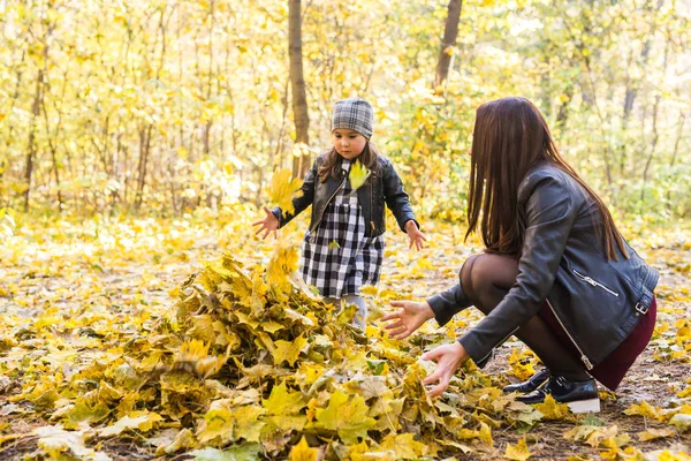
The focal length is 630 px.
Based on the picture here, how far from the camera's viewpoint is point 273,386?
1865 millimetres

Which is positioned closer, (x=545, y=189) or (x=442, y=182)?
(x=545, y=189)

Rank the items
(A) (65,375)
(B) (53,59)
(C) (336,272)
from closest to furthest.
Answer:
1. (A) (65,375)
2. (C) (336,272)
3. (B) (53,59)

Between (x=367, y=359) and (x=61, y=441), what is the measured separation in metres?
0.95

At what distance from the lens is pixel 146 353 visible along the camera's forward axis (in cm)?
232

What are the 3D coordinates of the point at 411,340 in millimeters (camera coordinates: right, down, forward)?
(306, 508, 2922)

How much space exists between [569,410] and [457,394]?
381 millimetres

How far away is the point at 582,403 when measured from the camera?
2.20 m

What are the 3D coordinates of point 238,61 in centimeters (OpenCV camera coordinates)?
(-172, -273, 1022)

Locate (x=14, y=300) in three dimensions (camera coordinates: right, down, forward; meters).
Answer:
(-2.18, 0.46, 4.17)

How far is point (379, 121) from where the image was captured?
8.53 metres

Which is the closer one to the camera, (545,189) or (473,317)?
(545,189)

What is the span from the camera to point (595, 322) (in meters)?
2.09

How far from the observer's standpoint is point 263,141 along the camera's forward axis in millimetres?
12070

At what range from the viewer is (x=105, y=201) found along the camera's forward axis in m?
10.5

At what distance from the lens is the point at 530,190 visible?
2.14 m

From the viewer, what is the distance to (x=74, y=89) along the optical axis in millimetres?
9797

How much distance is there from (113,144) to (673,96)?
31.6 ft

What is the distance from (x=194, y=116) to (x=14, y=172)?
3403mm

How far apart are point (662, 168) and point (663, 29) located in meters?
2.64

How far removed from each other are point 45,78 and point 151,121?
105 inches

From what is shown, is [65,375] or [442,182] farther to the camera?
[442,182]

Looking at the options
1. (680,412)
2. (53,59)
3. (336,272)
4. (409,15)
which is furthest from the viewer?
(409,15)
